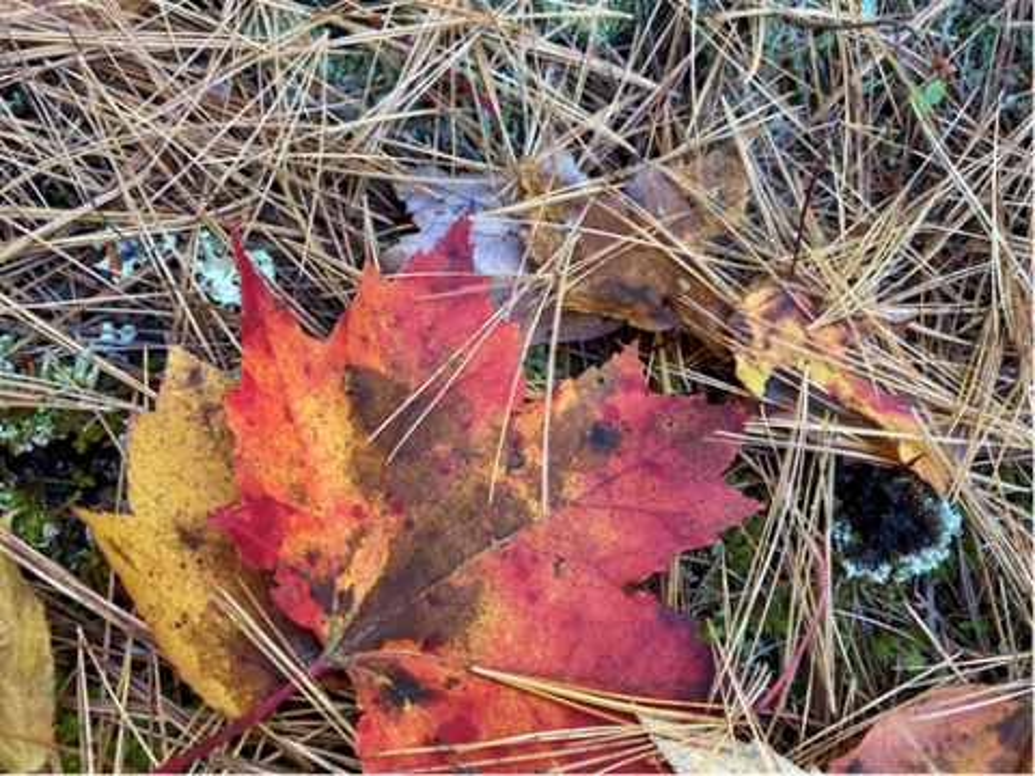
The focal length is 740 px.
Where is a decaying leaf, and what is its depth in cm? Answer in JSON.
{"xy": [190, 546], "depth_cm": 12.6}
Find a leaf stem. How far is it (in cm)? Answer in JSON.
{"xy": [811, 626], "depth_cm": 14.0}
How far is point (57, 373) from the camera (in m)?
0.144
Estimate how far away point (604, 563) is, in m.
0.123
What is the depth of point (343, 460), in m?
0.123
